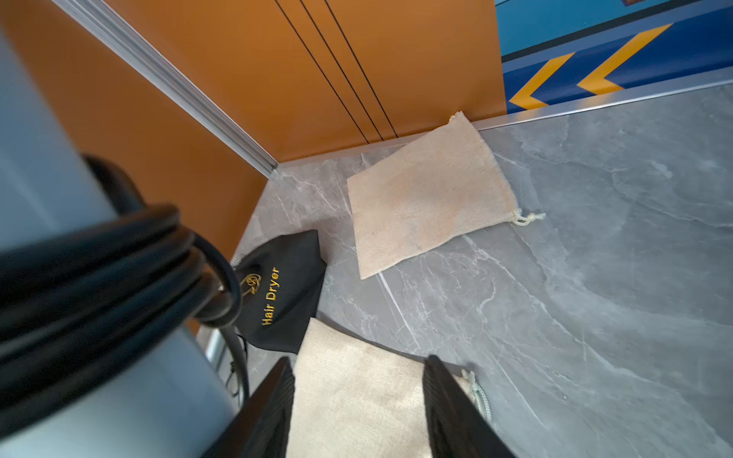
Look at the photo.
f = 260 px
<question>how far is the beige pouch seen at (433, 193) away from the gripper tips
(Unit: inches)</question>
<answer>13.5 inches</answer>
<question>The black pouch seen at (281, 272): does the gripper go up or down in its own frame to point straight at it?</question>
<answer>down</answer>
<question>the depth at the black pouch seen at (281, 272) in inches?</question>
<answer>15.8 inches</answer>
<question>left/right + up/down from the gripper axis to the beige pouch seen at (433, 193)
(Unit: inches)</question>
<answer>right: 4.5 inches; down: 2.1 inches</answer>
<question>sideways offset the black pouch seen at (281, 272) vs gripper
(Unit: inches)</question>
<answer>left: 4.9 inches</answer>
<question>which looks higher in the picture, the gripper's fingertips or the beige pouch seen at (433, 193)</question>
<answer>the beige pouch seen at (433, 193)</answer>
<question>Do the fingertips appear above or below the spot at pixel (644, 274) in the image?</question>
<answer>below</answer>
